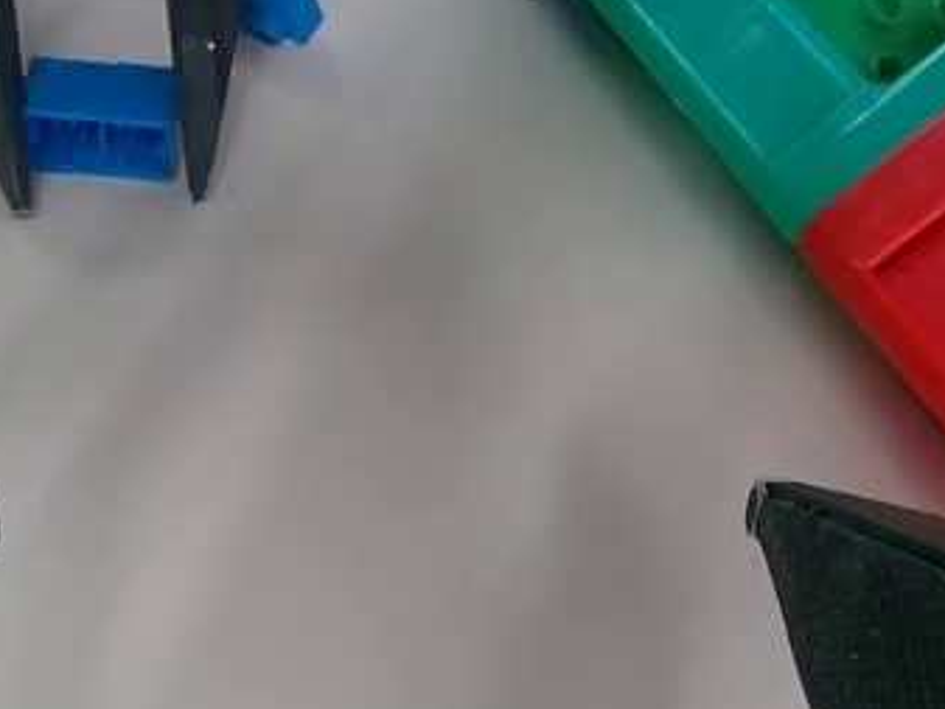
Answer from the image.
- distance camera to the small blue brick at (102, 119): 22.3 centimeters.
- width (the small blue brick at (102, 119)): 3.0 centimeters.
